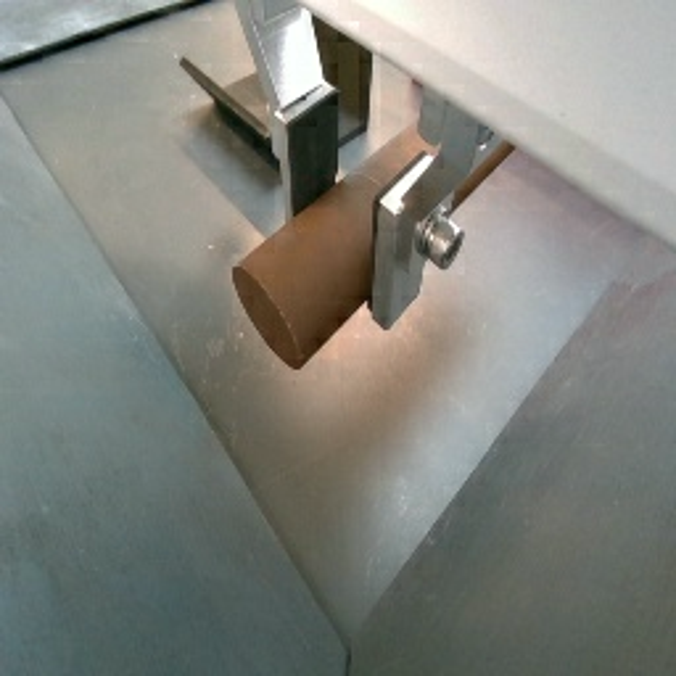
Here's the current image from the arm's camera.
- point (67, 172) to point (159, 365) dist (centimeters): 19.5
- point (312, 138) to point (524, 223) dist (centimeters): 21.3
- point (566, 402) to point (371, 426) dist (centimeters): 9.2
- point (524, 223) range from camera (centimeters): 29.6
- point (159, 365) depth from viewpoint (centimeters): 20.9
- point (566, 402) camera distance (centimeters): 19.0
